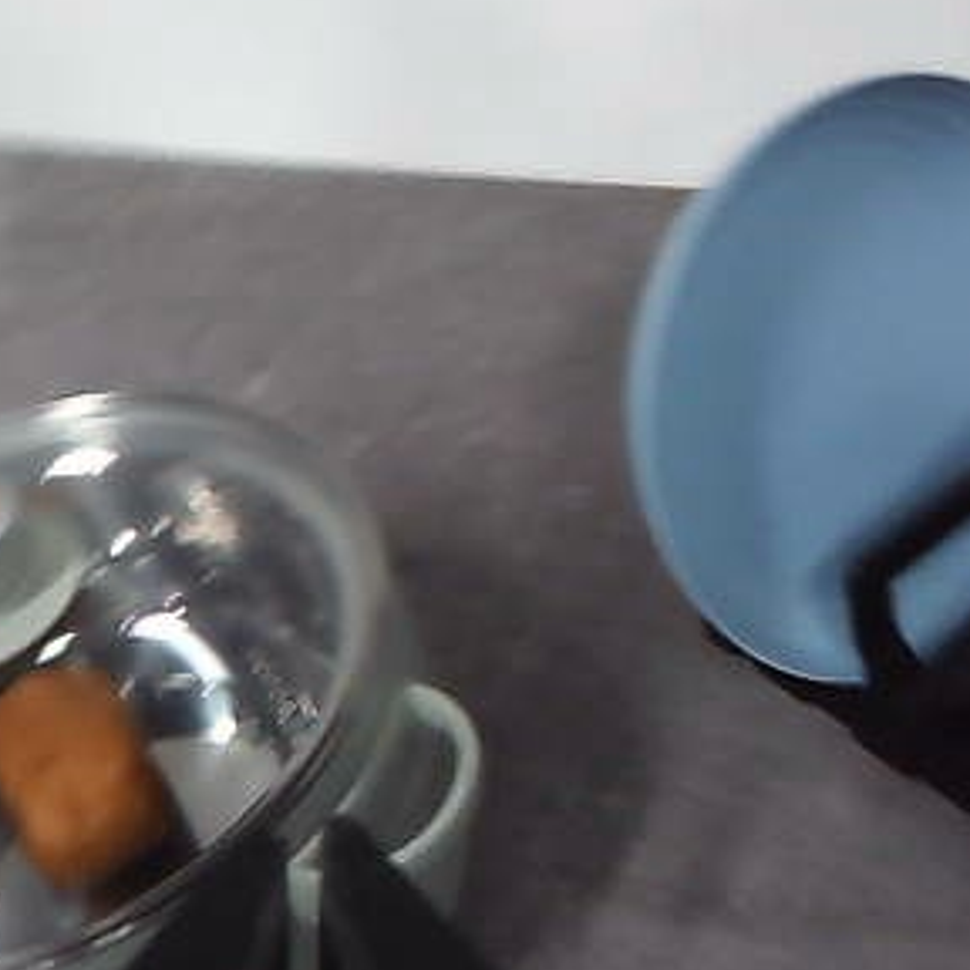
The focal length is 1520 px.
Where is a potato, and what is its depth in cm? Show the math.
Pixel: (79, 772)
Endpoints: (2, 807), (142, 748)
Apparent size = sqrt((142 - 2)^2 + (807 - 748)^2) = 152 px
Actual size ≈ 4.9 cm
Distance = focal length * actual size / apparent size = 1520 * 4.9 / 152 = 49.0 cm
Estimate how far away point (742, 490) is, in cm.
50.7
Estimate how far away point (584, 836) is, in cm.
52.9
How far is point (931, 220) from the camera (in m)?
0.515
